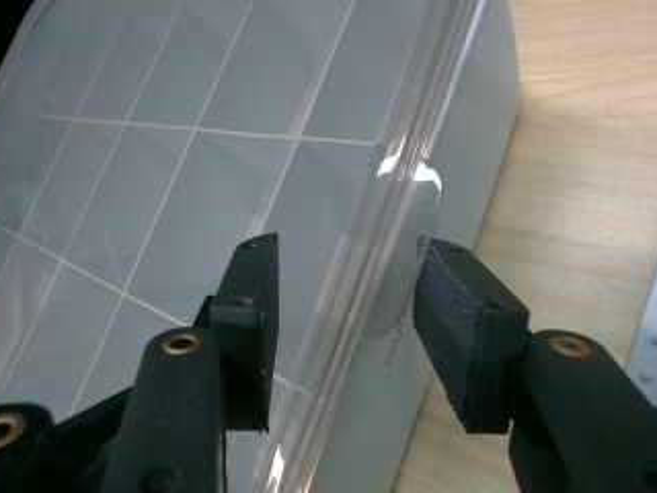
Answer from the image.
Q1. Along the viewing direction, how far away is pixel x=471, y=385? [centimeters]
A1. 7.4 centimeters

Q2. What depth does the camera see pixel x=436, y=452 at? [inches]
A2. 6.3 inches

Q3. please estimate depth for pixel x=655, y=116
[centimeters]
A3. 16.3 centimeters

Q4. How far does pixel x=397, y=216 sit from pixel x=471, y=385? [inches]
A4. 1.5 inches

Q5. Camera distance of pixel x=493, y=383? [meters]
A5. 0.073 meters

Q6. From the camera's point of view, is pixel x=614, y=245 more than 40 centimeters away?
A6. no

